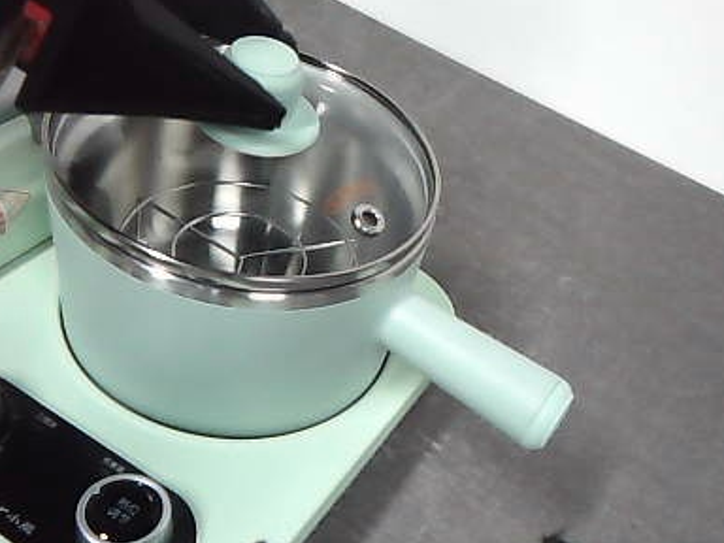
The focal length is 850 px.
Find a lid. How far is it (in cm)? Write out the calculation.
Location: (157, 221)
Edges: (80, 233), (430, 152)
Apparent span = √((430 - 80)² + (233 - 152)²) = 359 px
Actual span ≈ 14.6 cm
Depth = focal length × actual span / apparent span = 850 × 14.6 / 359 = 34.6 cm
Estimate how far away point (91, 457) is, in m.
0.338
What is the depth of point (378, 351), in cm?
36.8
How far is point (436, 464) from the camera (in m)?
0.451
